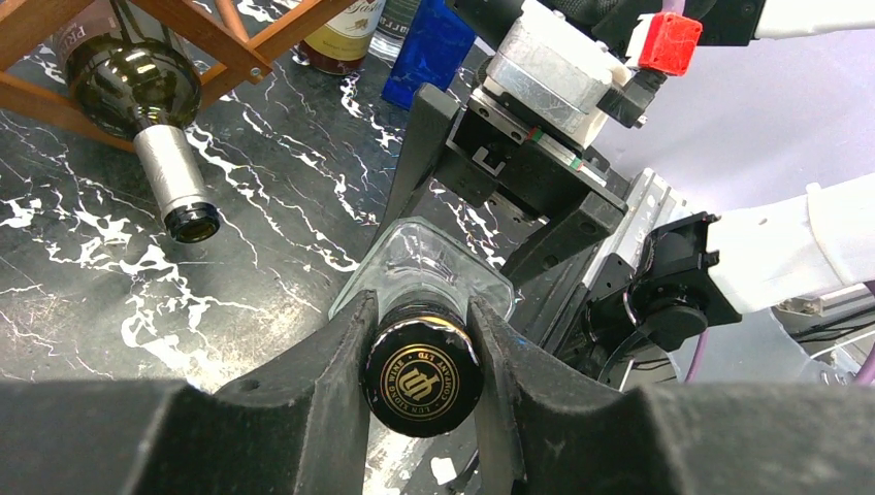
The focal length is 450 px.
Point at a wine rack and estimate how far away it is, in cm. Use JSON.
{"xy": [232, 40], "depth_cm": 29.1}
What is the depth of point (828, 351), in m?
0.588
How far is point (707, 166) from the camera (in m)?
0.586
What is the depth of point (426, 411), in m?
0.104
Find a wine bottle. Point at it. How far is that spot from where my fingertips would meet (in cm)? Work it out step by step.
Where the fingertips would meet: pixel (422, 305), depth ~ 14.9 cm
Wine bottle: pixel (423, 373), depth ~ 10.3 cm
Ahead = object depth - fingertip depth = 10.3 - 14.9 = -4.6 cm
Right of the fingertips ~ 0.1 cm
Down from the fingertips ~ 1.1 cm
Total distance = sqrt(ahead**2 + right**2 + down**2) = sqrt((-4.6)**2 + 0.1**2 + 1.1**2) = 4.7 cm
